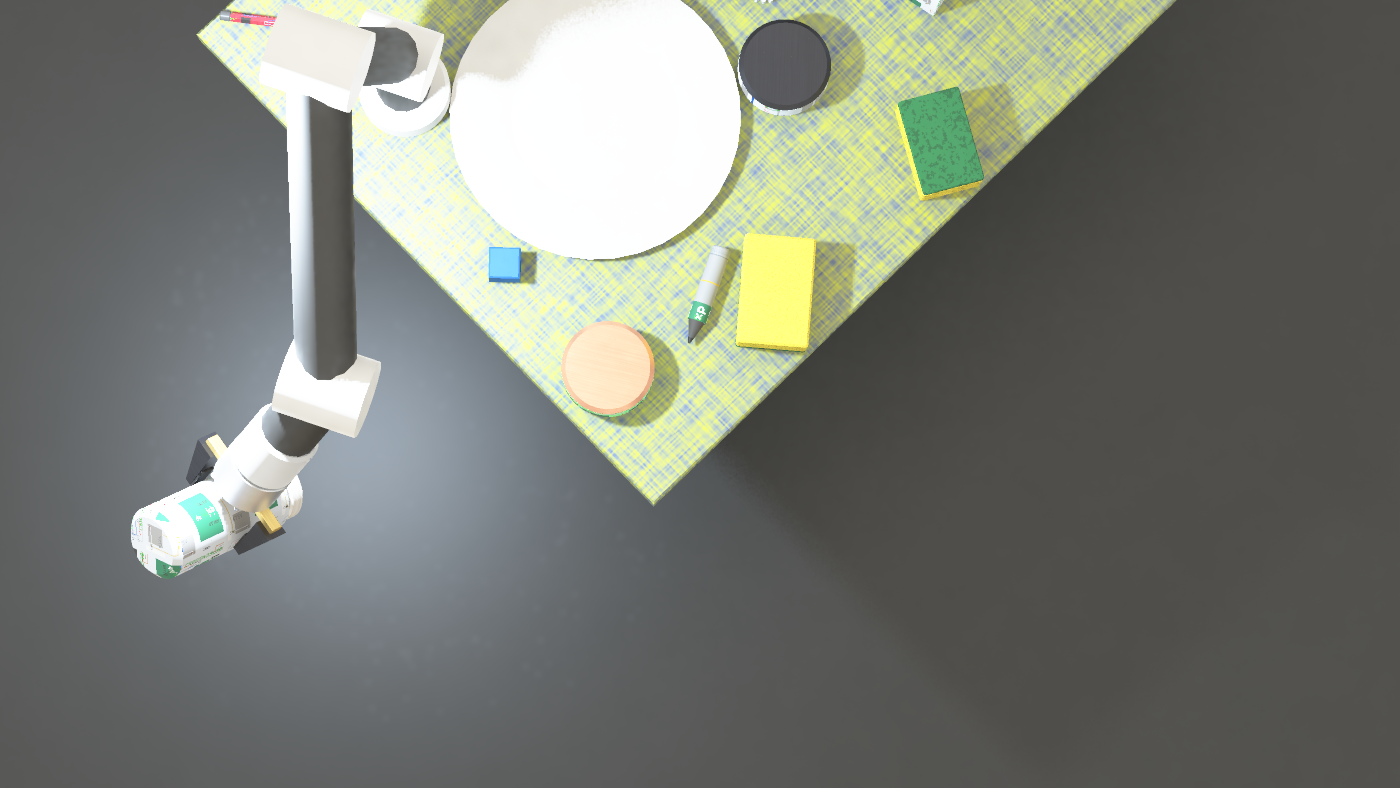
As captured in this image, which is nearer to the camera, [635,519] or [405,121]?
[405,121]

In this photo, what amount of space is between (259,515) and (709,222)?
0.56 meters

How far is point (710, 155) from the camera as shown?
10.230ft

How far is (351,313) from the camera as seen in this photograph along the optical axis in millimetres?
2641

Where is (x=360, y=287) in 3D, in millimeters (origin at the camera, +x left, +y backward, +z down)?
(374, -3735, -117)

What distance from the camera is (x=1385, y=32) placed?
379.9 centimetres

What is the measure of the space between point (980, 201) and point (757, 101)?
0.71 m

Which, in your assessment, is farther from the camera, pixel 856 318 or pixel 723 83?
pixel 856 318

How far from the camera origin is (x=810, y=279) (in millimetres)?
3081

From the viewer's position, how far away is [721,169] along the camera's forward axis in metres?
3.12

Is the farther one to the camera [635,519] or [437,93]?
[635,519]

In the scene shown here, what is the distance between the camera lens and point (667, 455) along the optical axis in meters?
3.10

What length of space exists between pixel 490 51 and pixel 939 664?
3.151 feet

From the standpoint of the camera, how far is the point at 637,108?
312.9 cm

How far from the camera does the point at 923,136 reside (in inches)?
122.01

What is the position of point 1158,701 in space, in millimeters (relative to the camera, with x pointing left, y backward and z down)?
(-502, -3709, 337)

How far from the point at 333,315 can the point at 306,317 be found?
0.02m
